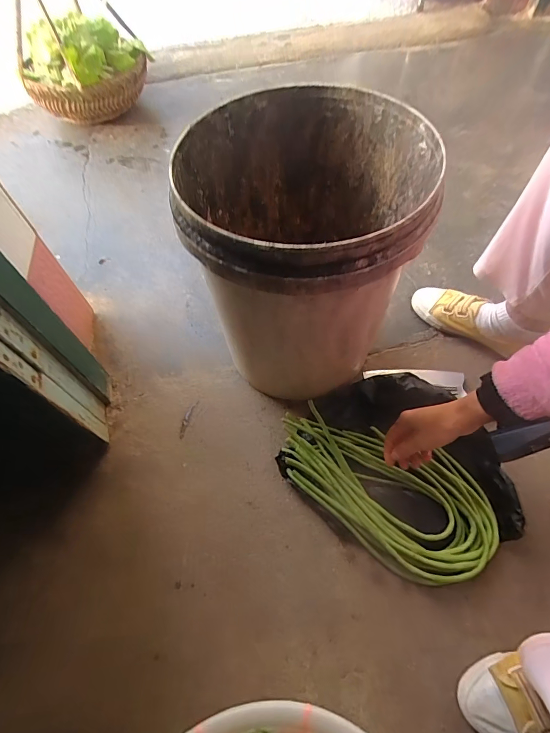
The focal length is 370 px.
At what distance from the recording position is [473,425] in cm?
45.9

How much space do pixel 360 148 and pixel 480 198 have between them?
27.59 inches

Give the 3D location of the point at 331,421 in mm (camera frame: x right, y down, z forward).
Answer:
(99, 98, 651)

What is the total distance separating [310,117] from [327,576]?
691mm

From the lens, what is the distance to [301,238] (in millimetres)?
687

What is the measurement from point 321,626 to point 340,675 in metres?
0.058

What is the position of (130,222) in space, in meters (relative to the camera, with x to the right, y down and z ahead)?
(-0.440, -0.437, 1.143)

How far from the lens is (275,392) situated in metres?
0.665

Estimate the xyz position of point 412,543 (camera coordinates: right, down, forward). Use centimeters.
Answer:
(19.5, 25.3, 52.1)

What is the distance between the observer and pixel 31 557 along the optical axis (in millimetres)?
612

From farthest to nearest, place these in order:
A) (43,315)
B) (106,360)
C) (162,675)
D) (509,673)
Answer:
1. (106,360)
2. (43,315)
3. (162,675)
4. (509,673)

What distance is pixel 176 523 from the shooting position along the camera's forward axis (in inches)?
23.75

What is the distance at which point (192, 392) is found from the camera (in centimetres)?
72.5

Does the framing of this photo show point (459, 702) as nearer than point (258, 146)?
Yes

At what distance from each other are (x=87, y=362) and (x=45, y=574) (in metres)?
0.361

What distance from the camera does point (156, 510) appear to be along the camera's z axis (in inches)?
24.34

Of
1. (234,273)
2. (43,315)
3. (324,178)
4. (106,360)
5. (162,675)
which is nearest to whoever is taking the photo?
(234,273)

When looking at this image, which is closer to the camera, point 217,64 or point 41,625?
point 41,625

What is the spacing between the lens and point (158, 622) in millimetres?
527

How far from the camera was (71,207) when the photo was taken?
4.190 ft

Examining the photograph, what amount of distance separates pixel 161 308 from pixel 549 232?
74.1 cm

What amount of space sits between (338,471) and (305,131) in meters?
0.532

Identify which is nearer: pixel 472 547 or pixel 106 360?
pixel 472 547
